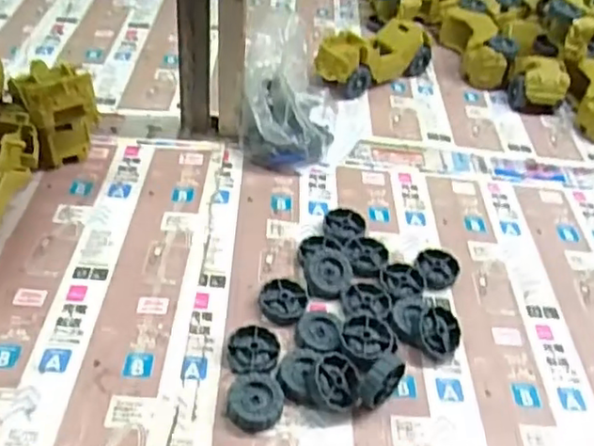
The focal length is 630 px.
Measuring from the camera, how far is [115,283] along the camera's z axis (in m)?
0.508

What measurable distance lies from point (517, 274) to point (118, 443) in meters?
0.368

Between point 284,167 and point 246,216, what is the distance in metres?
0.083

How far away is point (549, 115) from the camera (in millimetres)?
785

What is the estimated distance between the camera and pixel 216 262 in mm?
534

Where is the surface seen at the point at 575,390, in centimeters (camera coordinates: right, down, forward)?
(21.5, 12.9, 48.5)

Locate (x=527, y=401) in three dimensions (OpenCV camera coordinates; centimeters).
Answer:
(17.4, 13.5, 47.5)

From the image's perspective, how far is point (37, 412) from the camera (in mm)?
421

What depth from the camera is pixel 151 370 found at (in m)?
0.451

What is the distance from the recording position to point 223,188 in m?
0.604

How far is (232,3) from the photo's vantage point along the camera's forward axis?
55.6 centimetres

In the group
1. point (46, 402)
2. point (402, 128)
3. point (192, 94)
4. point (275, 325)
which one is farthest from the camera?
point (402, 128)

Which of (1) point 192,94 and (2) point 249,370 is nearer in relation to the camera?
(2) point 249,370

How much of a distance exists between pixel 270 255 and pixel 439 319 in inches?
6.03

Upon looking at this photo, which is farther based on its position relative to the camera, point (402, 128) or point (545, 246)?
point (402, 128)

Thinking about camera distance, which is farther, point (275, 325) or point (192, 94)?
point (192, 94)

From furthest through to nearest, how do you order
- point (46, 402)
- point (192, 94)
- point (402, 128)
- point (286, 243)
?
1. point (402, 128)
2. point (192, 94)
3. point (286, 243)
4. point (46, 402)

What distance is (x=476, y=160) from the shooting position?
0.693 m

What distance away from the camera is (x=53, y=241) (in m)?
0.540

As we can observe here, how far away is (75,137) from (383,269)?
31.8cm

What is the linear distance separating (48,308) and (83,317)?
0.029 m

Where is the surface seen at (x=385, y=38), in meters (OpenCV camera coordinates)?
(0.111, -0.230, 0.784)

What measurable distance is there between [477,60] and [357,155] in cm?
24.4
